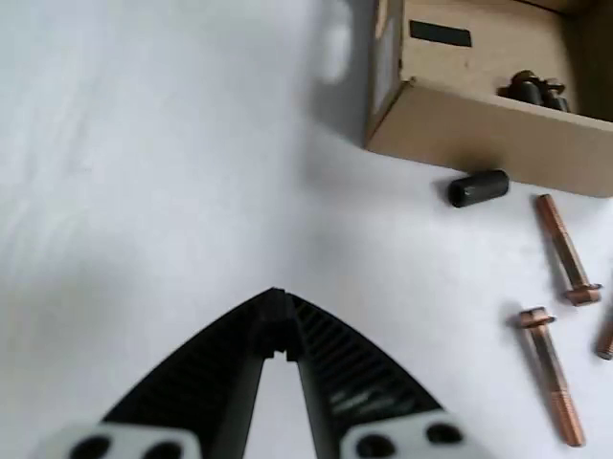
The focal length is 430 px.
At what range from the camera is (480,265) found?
25.4 centimetres

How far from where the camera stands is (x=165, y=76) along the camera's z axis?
25.8cm

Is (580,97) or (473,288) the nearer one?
(473,288)

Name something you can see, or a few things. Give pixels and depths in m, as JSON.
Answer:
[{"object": "loose sleeve", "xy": [479, 186], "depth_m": 0.259}]

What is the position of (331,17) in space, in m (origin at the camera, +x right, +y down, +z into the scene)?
(0.017, -0.148, 0.301)

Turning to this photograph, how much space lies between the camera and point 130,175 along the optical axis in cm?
23.1

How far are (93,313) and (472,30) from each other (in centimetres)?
31.3

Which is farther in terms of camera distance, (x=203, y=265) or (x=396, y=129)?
(x=396, y=129)

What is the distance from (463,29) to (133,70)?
0.762 feet

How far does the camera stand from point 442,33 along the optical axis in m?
0.314

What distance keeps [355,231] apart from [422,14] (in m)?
0.182

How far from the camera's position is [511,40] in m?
0.325

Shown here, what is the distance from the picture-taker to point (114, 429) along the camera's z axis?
74 mm

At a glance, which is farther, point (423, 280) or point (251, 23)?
point (251, 23)

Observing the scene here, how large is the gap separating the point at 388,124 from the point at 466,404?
0.157 meters

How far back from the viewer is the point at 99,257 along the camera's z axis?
21.3 centimetres

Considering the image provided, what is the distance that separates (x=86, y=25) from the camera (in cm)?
26.1

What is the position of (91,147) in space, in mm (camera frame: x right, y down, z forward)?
(-115, -44, 233)
